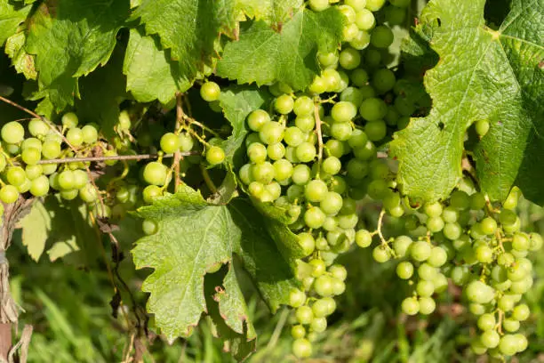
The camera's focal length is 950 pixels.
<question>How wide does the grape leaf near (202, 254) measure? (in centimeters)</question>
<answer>Around 9.9 cm.</answer>
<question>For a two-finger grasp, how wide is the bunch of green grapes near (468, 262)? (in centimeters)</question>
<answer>Around 11.6 cm.</answer>
